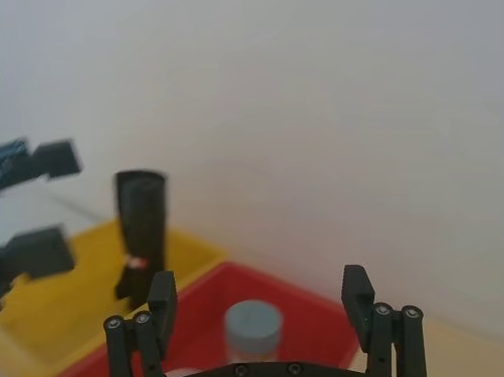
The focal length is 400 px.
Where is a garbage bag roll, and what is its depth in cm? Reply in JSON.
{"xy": [143, 228], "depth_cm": 40.8}
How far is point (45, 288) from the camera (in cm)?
45.8
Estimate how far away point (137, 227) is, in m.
0.41
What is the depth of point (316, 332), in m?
0.40
